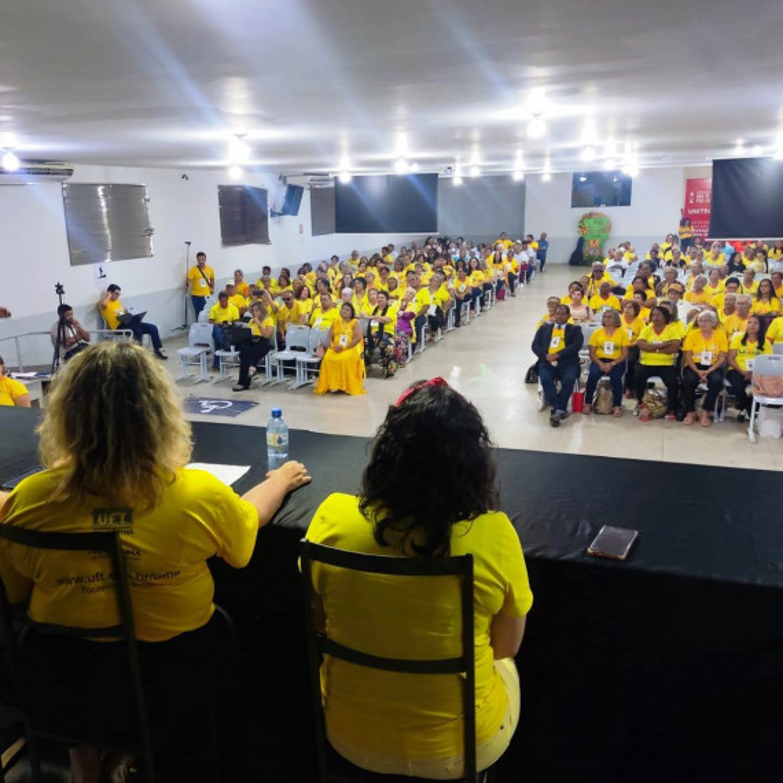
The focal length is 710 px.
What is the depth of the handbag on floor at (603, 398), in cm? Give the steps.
Endpoints: (604, 377), (601, 414)
True size ~ 37.7 cm
Size in pixels = sqrt((604 - 601)**2 + (414 - 377)**2) = 37 px
Distance from the camera = focal length * true size / size in pixels = 710 * 37.7 / 37 = 723.4 cm
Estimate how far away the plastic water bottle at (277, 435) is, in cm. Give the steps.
Endpoints: (277, 407), (277, 468)
True size ~ 22.5 cm
Size in pixels = 468 - 407 = 61 px
Distance from the camera = focal length * true size / size in pixels = 710 * 22.5 / 61 = 261.9 cm
